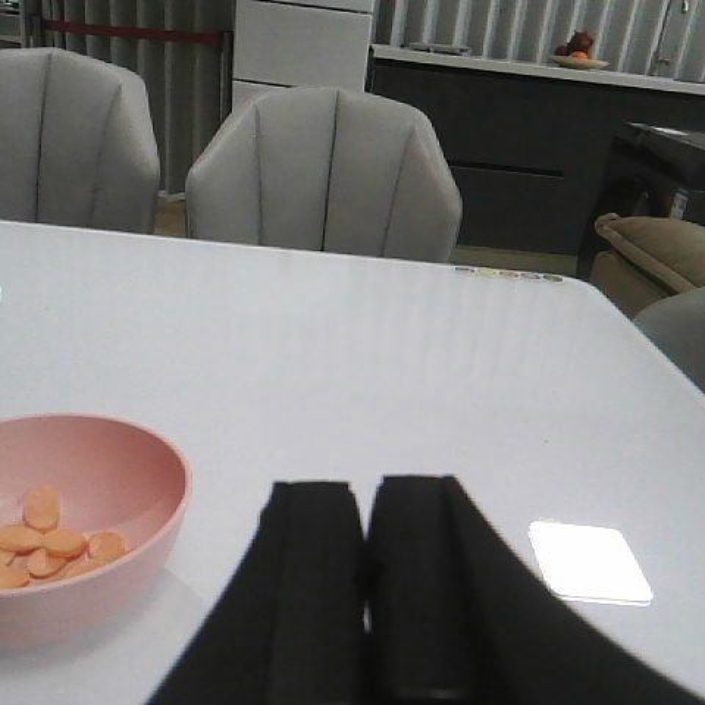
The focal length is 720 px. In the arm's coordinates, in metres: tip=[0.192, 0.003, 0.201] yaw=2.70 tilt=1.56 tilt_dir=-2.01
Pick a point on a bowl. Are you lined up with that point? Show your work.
Bowl: pixel (122, 481)
Where the gripper would land if lowered vertically: (366, 534)
Offset right in the picture: about -0.120 m
Offset up in the picture: about 0.239 m
Picture right, in the arm's axes = (cos(yaw), sin(yaw)) = (cos(2.70), sin(2.70)) = (-0.904, 0.427)
Picture up, in the arm's axes = (-sin(yaw), cos(yaw)) = (-0.427, -0.904)
Move = offset right * picture right + offset up * picture up = -0.120 * (-0.904, 0.427) + 0.239 * (-0.427, -0.904) = (0.006, -0.267) m
Target = tip + move = (0.192, 0.003) + (0.006, -0.267) = (0.198, -0.264) m
Length of the move = sqrt(0.006^2 + (-0.267)^2) = 0.267 m
Lined up (within 0.02 m)? 0.267 >= 0.02, so no
